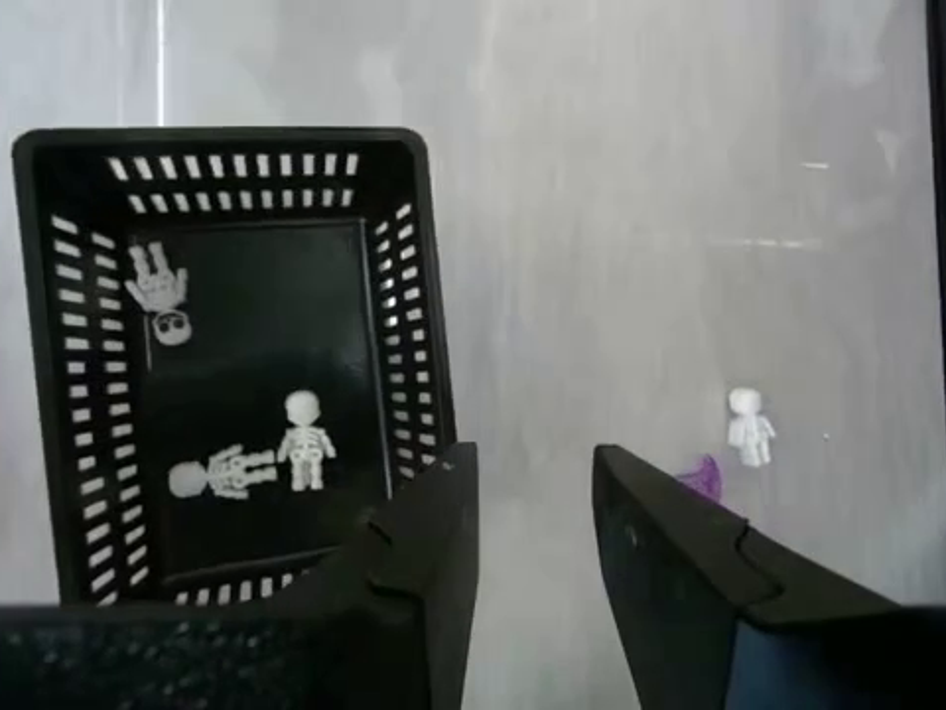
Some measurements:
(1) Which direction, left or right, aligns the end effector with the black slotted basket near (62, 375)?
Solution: left
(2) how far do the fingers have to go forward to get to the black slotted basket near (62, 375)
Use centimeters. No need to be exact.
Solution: 6 cm
